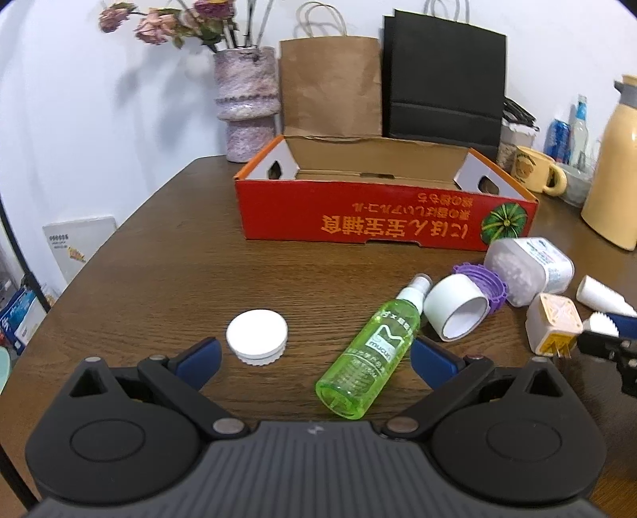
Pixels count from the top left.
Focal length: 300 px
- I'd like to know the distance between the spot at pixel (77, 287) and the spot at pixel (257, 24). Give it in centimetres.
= 61.4
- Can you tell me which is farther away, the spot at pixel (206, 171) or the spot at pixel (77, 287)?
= spot at pixel (206, 171)
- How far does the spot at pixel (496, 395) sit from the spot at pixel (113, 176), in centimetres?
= 94.2
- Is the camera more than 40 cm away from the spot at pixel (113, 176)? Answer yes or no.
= Yes
